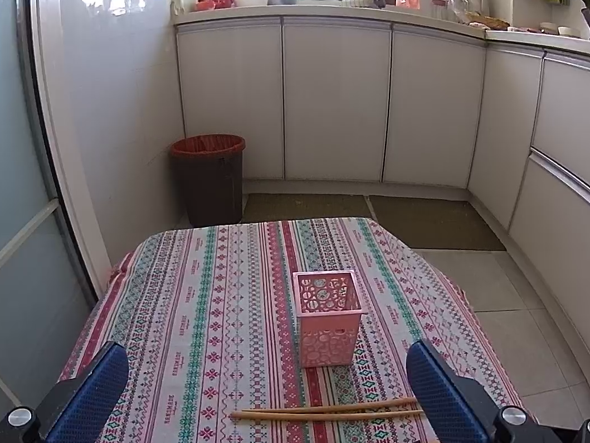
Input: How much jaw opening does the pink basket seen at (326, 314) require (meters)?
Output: Close to 0.070 m.
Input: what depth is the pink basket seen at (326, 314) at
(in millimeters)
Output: The depth is 361 mm.
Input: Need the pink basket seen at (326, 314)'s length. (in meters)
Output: About 0.119 m.
